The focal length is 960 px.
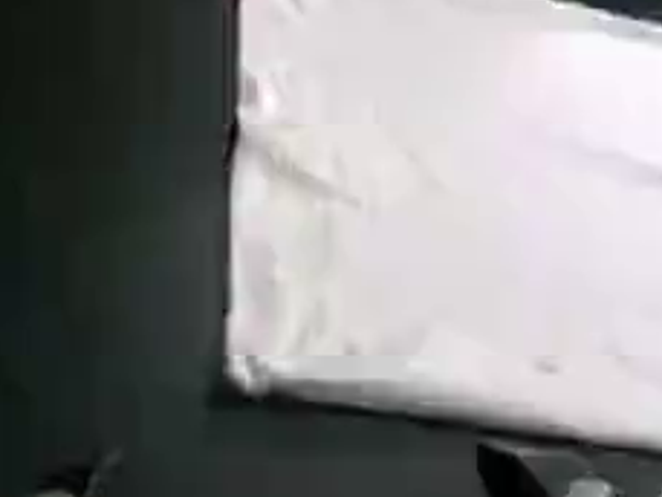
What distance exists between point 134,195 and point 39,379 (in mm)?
124

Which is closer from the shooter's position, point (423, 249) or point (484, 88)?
point (423, 249)

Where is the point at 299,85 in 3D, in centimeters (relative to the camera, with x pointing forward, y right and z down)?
(54.9, -1.9, -9.4)

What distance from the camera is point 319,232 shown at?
1.378 feet

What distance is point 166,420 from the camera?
0.32m

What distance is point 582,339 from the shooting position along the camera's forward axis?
1.348ft

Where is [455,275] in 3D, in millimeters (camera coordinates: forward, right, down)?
(422, 53, 12)

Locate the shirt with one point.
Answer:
(646, 241)

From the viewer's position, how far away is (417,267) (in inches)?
16.55

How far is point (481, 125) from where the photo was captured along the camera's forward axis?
22.15 inches

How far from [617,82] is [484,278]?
0.29 meters

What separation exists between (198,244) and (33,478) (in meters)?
0.14

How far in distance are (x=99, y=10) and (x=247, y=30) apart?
91mm

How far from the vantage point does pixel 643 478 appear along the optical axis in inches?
13.83

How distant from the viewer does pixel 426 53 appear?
0.62 metres

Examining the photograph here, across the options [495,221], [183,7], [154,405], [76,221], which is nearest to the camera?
[154,405]

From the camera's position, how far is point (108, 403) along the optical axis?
31.8cm

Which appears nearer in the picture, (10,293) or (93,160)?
(10,293)
